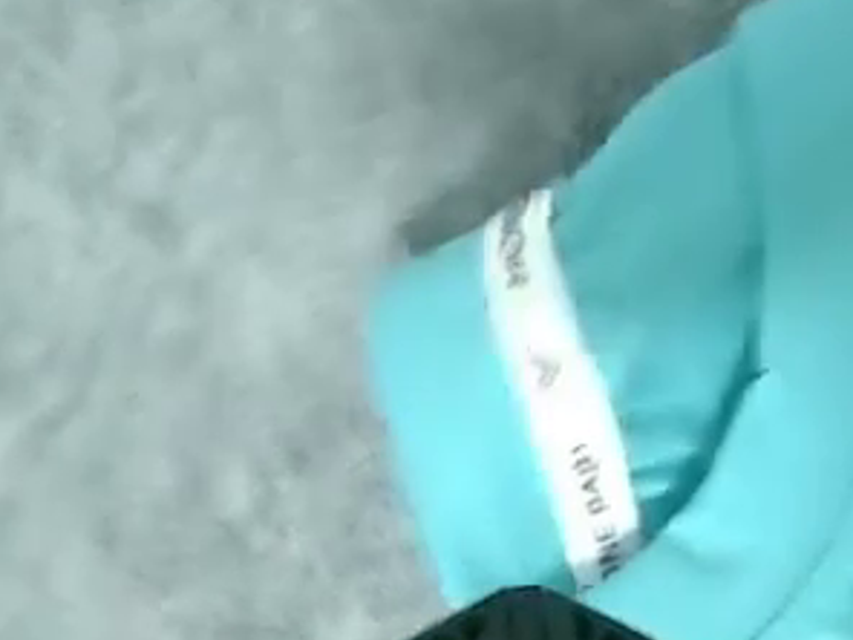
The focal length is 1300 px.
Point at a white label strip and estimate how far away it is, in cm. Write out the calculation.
Pixel: (574, 430)
Endpoints: (506, 212), (613, 572)
Apparent size = √((613 - 506)² + (572 - 212)²) = 376 px
Real size ≈ 5.2 cm
Distance from the camera = focal length · real size / apparent size = 1300 · 5.2 / 376 = 18.0 cm
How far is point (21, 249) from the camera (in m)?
0.188
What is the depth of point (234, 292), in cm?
18.7
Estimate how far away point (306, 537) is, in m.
0.196
